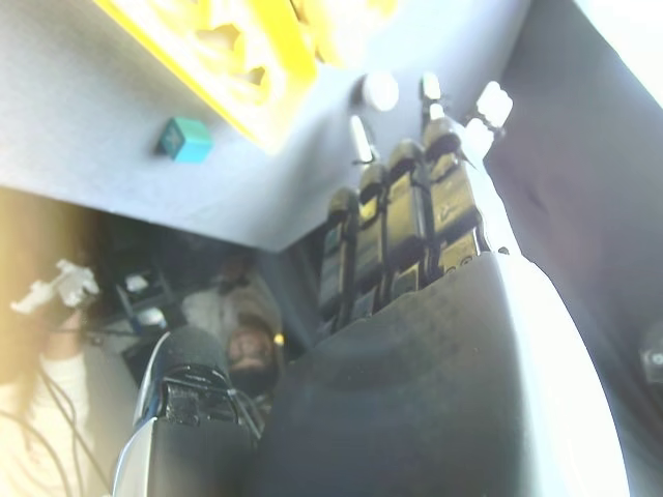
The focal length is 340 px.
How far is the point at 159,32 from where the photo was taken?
17.4cm
